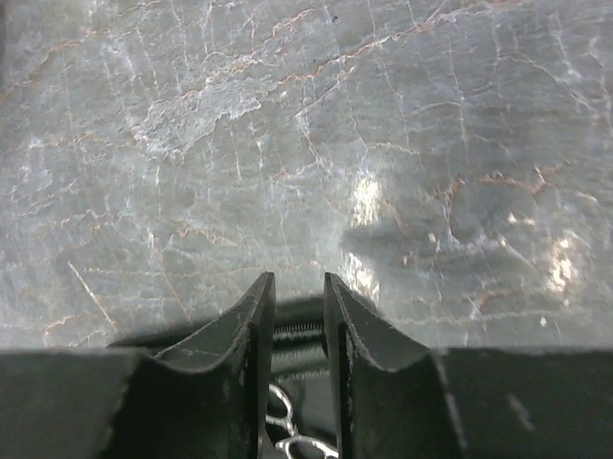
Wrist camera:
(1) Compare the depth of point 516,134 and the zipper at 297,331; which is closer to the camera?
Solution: point 516,134
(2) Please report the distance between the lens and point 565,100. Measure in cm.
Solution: 13.1 cm
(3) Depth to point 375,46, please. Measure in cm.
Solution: 15.7 cm
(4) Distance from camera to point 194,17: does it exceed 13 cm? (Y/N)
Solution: Y
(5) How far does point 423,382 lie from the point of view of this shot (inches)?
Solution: 1.6 in
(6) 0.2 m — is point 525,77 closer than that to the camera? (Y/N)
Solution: Y
